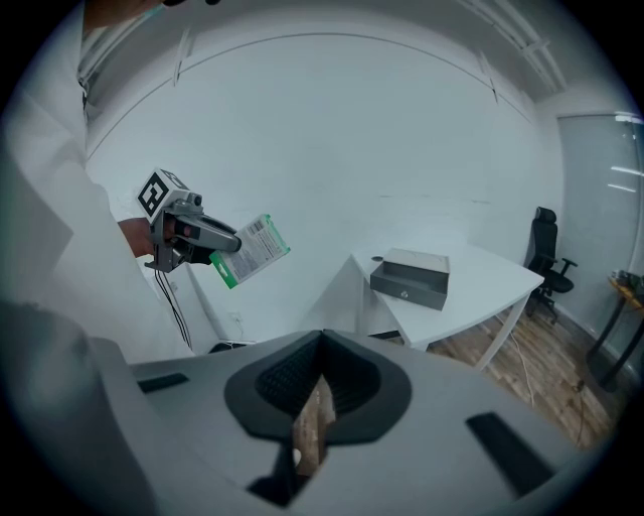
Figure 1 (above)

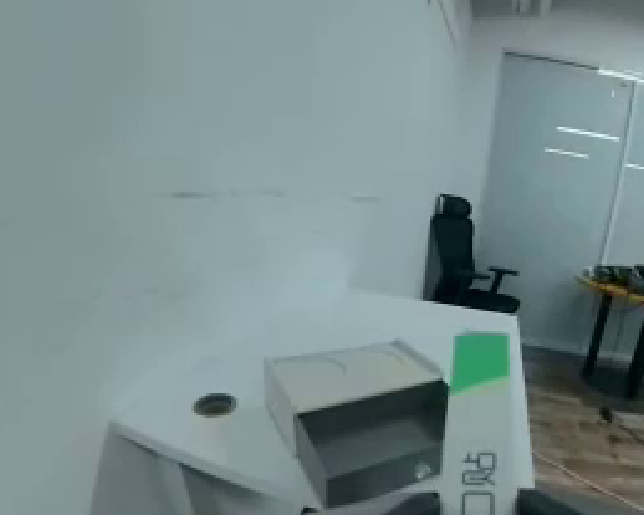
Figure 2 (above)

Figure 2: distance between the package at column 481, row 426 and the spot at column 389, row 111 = 140 cm
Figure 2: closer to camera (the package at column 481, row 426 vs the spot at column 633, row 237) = the package at column 481, row 426
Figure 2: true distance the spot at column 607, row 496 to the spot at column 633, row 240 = 203 cm
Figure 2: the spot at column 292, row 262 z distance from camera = 95 cm
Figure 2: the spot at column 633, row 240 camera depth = 212 cm
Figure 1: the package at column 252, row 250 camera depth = 22 cm
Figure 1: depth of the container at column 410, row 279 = 50 cm
